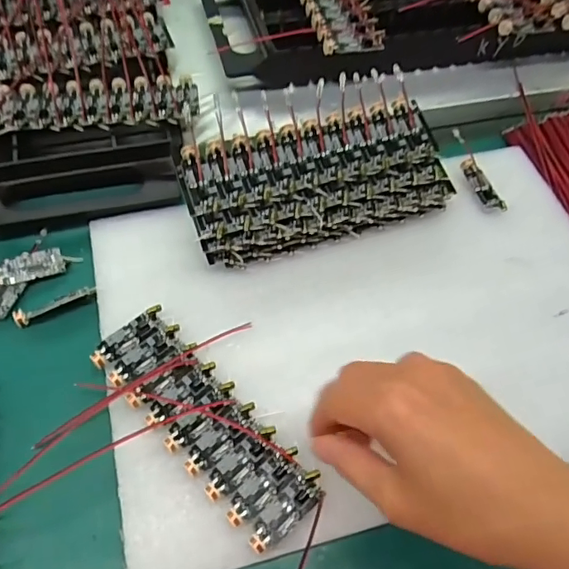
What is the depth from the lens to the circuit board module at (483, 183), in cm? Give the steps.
Edges: (466, 158), (504, 211)
Actual span across the view: about 4.5 cm
Apparent span = sqrt((504 - 466)^2 + (211 - 158)^2) = 65 px
Focal length: about 520 px
Depth = focal length * actual span / apparent span = 520 * 4.5 / 65 = 36.0 cm
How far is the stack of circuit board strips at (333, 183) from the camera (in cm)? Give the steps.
Edges: (189, 213), (437, 147)
Actual span across the view: about 16.3 cm
Apparent span = sqrt((437 - 189)^2 + (213 - 147)^2) = 257 px
Depth = focal length * actual span / apparent span = 520 * 16.3 / 257 = 33.0 cm
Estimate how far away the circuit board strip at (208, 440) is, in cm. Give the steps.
Edges: (123, 325), (297, 523)
Actual span across the view: about 13.7 cm
Apparent span = sqrt((297 - 123)^2 + (523 - 325)^2) = 264 px
Depth = focal length * actual span / apparent span = 520 * 13.7 / 264 = 27.0 cm
